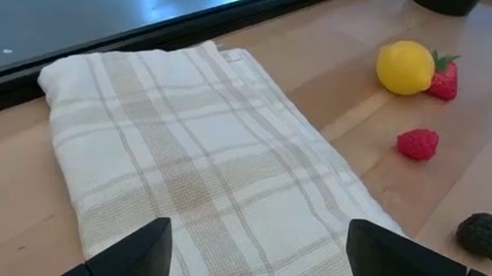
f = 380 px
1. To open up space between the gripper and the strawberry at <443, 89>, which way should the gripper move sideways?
left
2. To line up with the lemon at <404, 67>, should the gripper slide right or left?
right
